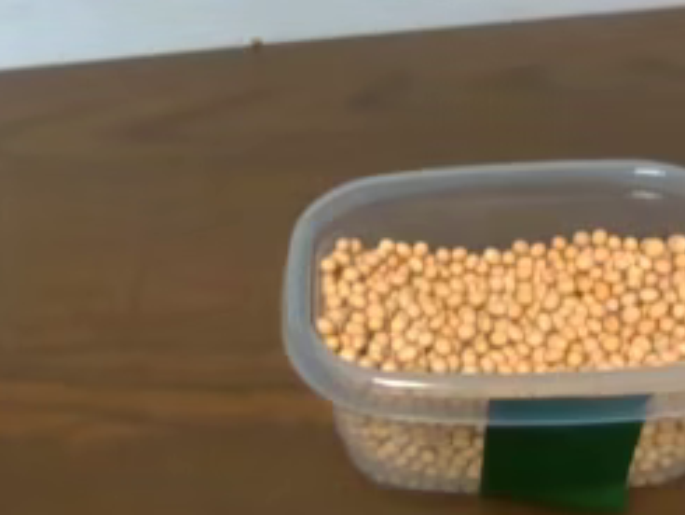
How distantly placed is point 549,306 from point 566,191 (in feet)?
0.148

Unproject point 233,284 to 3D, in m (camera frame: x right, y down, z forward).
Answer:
(-0.053, 0.013, 0.428)

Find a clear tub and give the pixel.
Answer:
(412, 424)

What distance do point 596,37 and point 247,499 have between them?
0.403 meters

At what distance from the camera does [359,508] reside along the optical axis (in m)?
0.323

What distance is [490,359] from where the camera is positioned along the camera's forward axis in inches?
12.37

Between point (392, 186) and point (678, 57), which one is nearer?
point (392, 186)

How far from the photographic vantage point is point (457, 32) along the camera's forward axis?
62.3cm

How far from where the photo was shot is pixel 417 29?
626mm

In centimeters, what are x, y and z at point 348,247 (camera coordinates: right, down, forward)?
(0.1, -0.3, 34.4)

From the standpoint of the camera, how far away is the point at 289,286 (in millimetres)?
312

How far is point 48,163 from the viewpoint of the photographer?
52.6cm

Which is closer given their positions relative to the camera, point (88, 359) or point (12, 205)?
point (88, 359)

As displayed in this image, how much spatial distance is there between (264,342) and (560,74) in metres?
0.279

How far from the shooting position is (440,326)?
0.325 meters

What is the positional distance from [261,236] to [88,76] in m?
0.235

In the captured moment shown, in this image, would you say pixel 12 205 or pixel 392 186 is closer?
pixel 392 186

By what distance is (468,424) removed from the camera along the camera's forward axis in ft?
0.894
